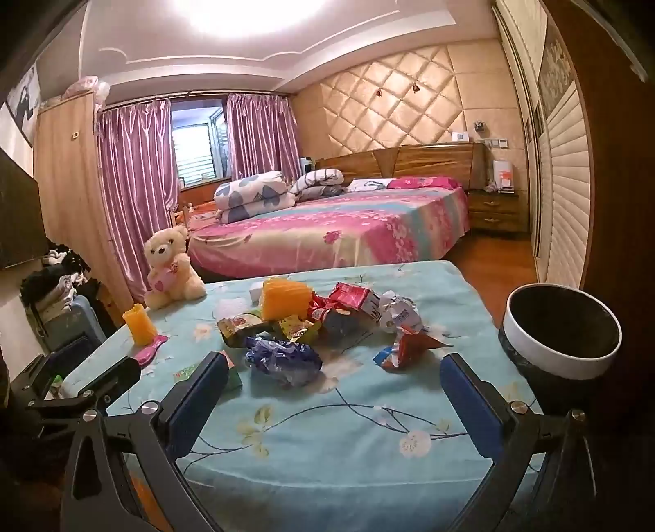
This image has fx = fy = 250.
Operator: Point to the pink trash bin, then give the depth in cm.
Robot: The camera can't see the pink trash bin from here.
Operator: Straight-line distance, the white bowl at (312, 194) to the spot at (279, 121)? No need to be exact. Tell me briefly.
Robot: No white bowl in view, so I can't say.
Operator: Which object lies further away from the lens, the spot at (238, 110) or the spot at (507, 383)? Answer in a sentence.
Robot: Looking at the spot at (238, 110) and the spot at (507, 383), the one further back is the spot at (238, 110).
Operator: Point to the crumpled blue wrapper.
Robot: (285, 358)
